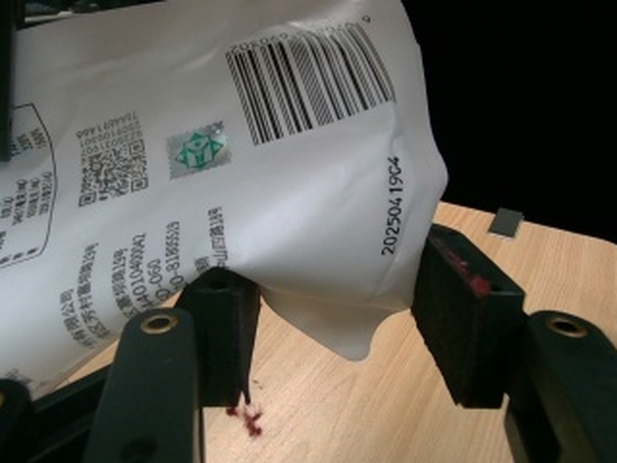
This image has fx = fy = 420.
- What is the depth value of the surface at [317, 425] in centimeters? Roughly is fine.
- The camera is 21 cm from the surface at [317, 425].
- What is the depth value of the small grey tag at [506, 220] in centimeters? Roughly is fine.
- The camera is 37 cm from the small grey tag at [506, 220].
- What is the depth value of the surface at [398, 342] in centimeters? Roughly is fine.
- The camera is 26 cm from the surface at [398, 342].
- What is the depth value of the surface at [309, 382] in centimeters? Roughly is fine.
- The camera is 24 cm from the surface at [309, 382].
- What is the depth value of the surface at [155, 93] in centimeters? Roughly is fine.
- The camera is 8 cm from the surface at [155, 93].
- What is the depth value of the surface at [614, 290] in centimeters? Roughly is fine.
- The camera is 29 cm from the surface at [614, 290].
